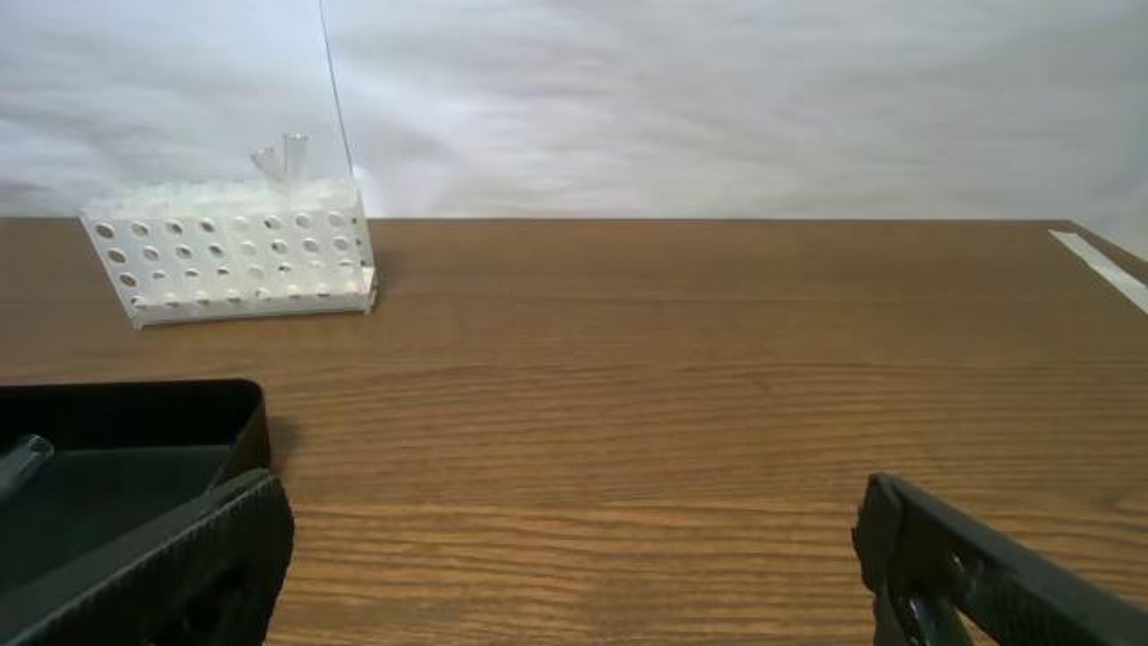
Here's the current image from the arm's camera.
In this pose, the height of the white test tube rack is 92 mm.
